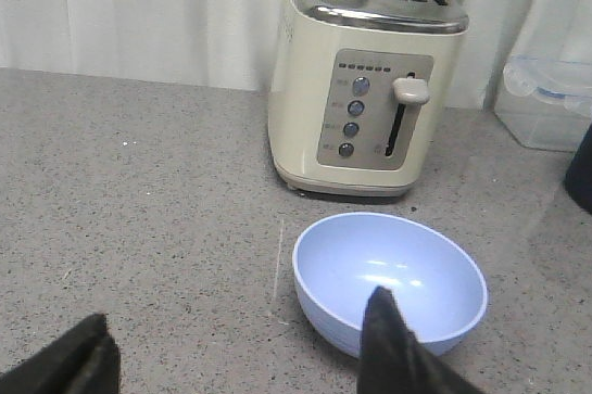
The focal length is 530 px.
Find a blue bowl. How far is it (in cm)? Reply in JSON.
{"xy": [349, 254], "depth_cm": 42.7}
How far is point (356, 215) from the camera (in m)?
0.420
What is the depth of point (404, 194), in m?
0.554
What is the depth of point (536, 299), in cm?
44.2
